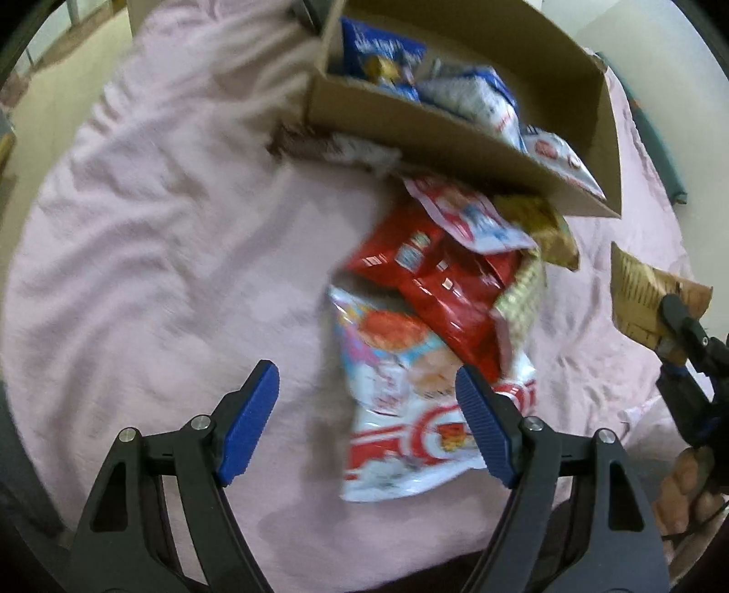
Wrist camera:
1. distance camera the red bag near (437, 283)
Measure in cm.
14.2 cm
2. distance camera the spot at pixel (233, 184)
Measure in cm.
14.7 cm
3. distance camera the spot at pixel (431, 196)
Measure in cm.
16.5 cm
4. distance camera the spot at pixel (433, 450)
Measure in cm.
11.4 cm
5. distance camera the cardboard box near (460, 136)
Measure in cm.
13.4 cm
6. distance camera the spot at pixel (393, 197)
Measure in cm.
18.8 cm
